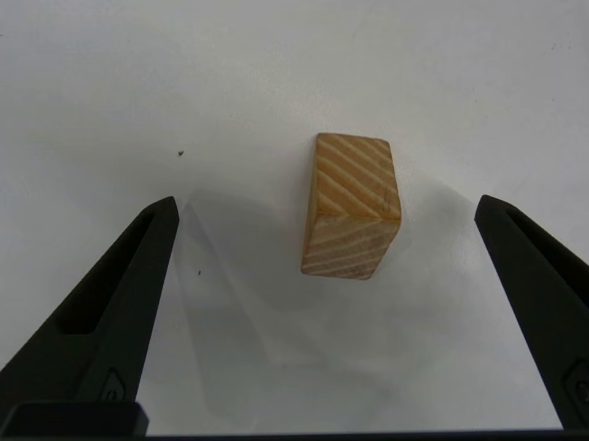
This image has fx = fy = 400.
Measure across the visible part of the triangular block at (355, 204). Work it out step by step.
Real size ~ 4.8 cm
Endpoints: (347, 278), (363, 136)
Size in pixels = sqrt((363 - 347)**2 + (278 - 136)**2) = 143 px
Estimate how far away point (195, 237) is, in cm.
13.3
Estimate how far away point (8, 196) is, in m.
0.125
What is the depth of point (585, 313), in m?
0.076
